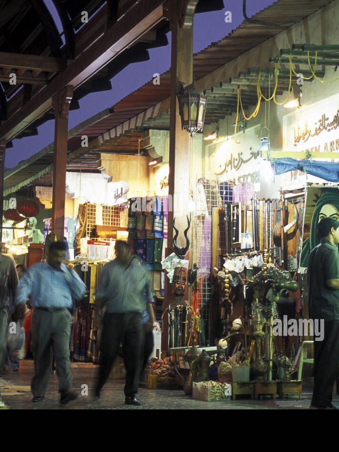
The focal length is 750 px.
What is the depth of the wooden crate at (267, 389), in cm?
881.2
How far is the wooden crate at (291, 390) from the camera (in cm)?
890.6
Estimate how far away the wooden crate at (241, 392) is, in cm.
875.8
